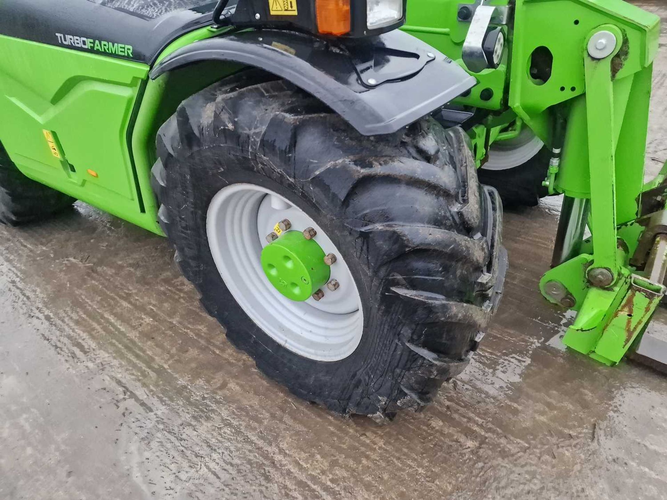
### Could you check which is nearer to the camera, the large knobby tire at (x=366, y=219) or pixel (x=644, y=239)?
The large knobby tire at (x=366, y=219), it seems.

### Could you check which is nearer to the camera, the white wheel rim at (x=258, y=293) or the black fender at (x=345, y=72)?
The black fender, it seems.

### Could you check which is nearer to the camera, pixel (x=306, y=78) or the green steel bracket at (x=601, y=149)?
Pixel (x=306, y=78), it seems.

